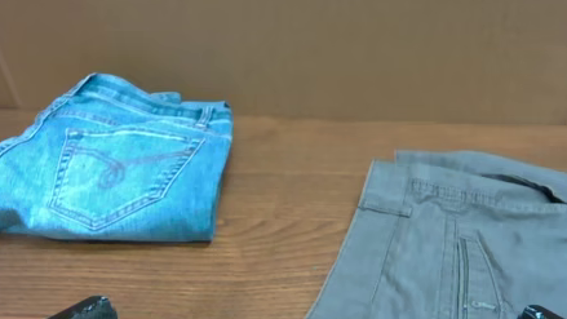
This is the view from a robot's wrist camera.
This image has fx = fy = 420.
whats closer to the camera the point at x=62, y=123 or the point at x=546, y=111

the point at x=62, y=123

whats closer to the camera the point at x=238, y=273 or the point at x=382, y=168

the point at x=238, y=273

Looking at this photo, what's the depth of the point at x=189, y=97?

62.6 cm

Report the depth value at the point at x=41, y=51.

60.8 cm

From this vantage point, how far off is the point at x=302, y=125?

60.0 cm

